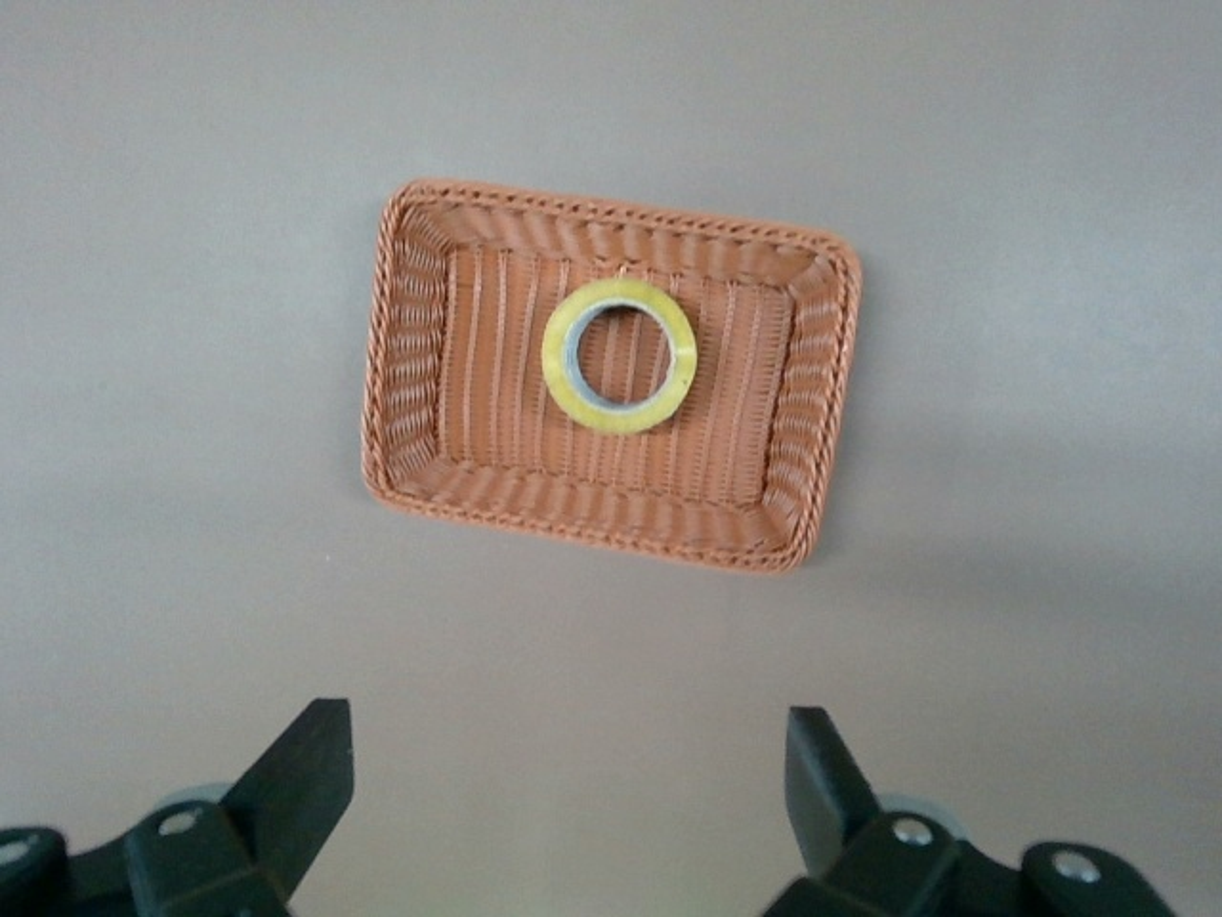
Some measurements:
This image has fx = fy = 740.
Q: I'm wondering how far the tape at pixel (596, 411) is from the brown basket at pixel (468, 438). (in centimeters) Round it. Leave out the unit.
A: 13
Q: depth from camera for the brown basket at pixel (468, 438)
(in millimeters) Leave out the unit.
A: 613
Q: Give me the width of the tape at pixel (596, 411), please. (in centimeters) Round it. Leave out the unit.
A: 11
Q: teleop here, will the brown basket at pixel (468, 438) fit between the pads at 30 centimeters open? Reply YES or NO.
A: YES
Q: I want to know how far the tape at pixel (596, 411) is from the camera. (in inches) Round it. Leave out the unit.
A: 22
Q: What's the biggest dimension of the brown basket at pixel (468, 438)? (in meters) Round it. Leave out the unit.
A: 0.34
